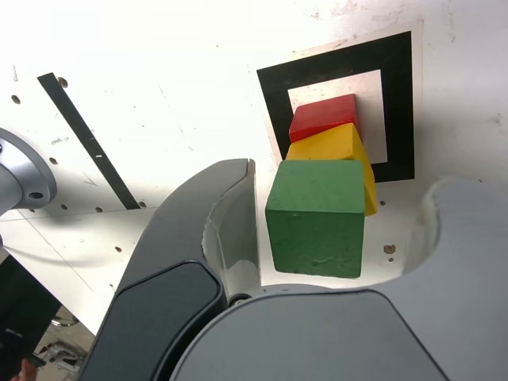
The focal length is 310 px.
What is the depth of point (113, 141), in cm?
28.7
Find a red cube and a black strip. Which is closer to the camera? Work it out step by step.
Red cube: at (314, 118), depth ≈ 19.7 cm
Black strip: at (48, 81), depth ≈ 26.4 cm
Comparison: 19.7 < 26.4
Closer: red cube
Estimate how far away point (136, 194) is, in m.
0.32
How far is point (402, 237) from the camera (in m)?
0.27
